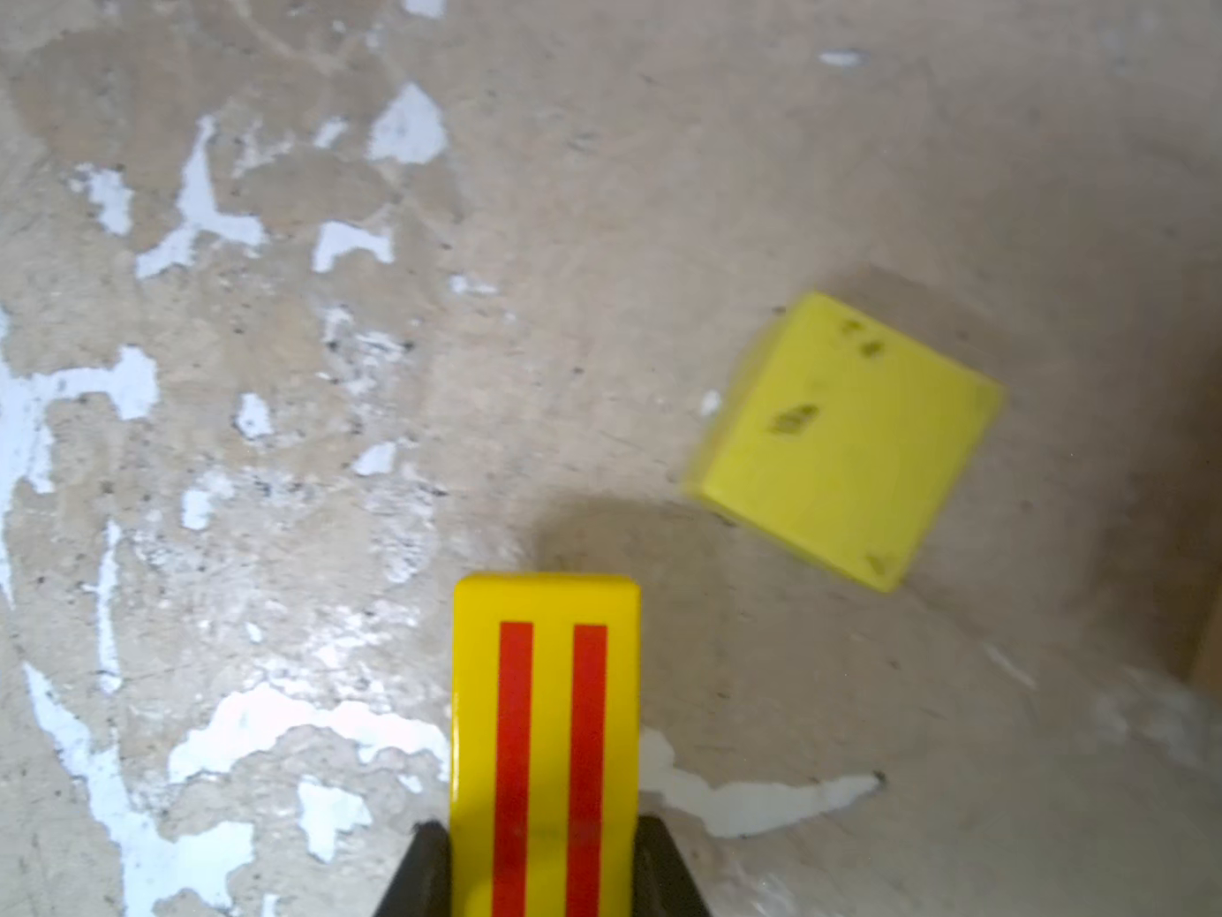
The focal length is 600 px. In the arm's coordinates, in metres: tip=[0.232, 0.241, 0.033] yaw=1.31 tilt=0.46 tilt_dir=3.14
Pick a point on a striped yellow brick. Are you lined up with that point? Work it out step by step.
Striped yellow brick: pixel (546, 771)
Going straight down, the gripper lands at: (522, 860)
Gap right in the image ≈ 0.005 m
Gap up in the image ≈ 0.017 m
Image right, in the arm's axes = (cos(yaw), sin(yaw)) = (cos(1.31), sin(1.31)) = (0.258, 0.966)
Image up, in the arm's axes = (-sin(yaw), cos(yaw)) = (-0.966, 0.258)
Move = gap right × image right + gap up × image up = 0.005 × (0.258, 0.966) + 0.017 × (-0.966, 0.258) = (-0.015, 0.009) m
Target = tip + move = (0.232, 0.241) + (-0.015, 0.009) = (0.217, 0.250) m
Distance to move = √((-0.015)² + 0.009²) = 0.017 m
Lined up (within 0.02 m)? 0.017 < 0.02, so yes
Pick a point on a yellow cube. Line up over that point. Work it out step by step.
Yellow cube: pixel (843, 440)
Going straight down, the gripper lands at: (522, 860)
Gap right in the image ≈ 0.046 m
Gap up in the image ≈ 0.061 m
Image right, in the arm's axes = (cos(yaw), sin(yaw)) = (cos(1.31), sin(1.31)) = (0.258, 0.966)
Image up, in the arm's axes = (-sin(yaw), cos(yaw)) = (-0.966, 0.258)
Move = gap right × image right + gap up × image up = 0.046 × (0.258, 0.966) + 0.061 × (-0.966, 0.258) = (-0.047, 0.060) m
Target = tip + move = (0.232, 0.241) + (-0.047, 0.060) = (0.185, 0.301) m
Distance to move = √((-0.047)² + 0.060²) = 0.076 m
Already lined up (within 0.02 m)? 0.076 ≥ 0.02, so no
